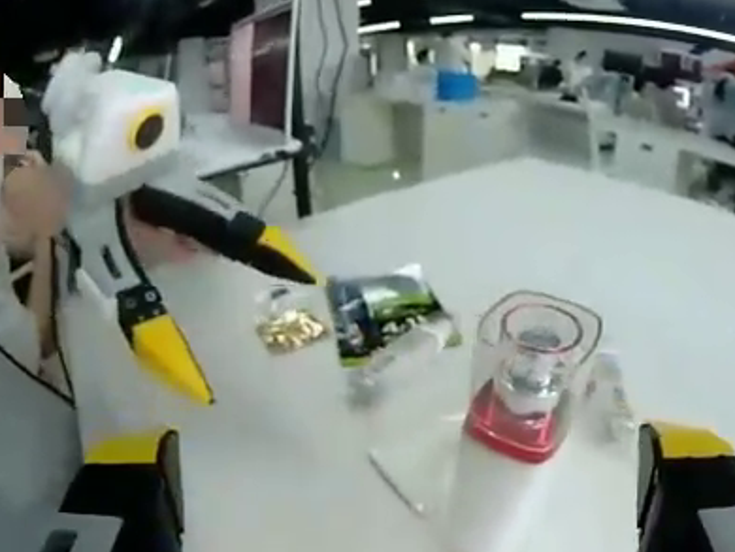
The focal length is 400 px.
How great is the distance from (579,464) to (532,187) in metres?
0.726

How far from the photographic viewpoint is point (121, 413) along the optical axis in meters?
0.298

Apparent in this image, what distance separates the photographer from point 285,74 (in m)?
0.569

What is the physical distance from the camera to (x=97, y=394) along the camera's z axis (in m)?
0.316

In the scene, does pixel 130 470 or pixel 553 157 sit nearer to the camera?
pixel 130 470

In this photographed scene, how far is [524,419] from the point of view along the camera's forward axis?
0.410 feet

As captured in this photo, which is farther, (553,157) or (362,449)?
(553,157)

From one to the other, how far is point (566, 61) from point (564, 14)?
68.4 centimetres

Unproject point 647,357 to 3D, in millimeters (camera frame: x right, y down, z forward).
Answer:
(273, 85, 319)

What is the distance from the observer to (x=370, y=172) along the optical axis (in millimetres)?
3751

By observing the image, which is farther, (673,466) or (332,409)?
(332,409)

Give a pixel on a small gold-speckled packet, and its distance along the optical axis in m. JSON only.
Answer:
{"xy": [287, 326], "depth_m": 0.409}

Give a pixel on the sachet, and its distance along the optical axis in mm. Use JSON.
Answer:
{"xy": [389, 311], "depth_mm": 423}

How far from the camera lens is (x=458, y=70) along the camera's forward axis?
283.7cm

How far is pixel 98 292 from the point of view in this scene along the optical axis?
0.591ft

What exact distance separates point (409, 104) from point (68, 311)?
3.216m

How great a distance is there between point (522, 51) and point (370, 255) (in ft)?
16.521

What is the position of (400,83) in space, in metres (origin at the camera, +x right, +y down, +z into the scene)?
(0.264, -1.705, 3.252)

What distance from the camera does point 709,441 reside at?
0.068m
